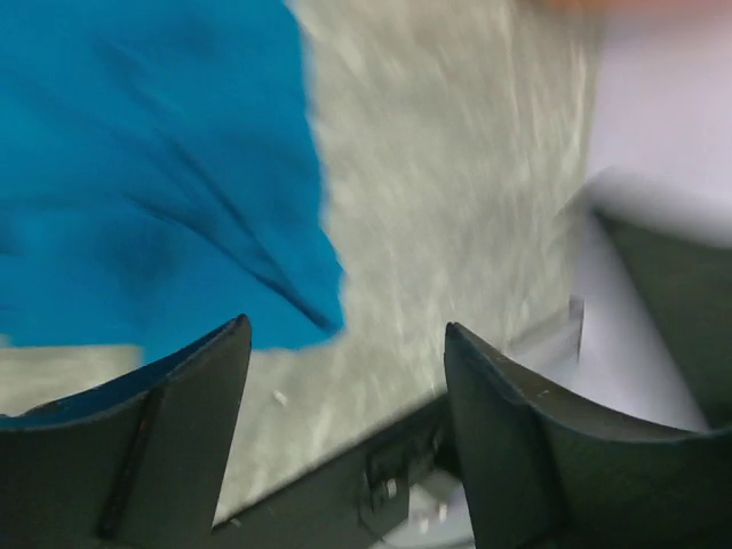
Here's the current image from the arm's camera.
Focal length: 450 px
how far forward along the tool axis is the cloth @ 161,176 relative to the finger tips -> 93 mm.
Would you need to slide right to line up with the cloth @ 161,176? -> No.
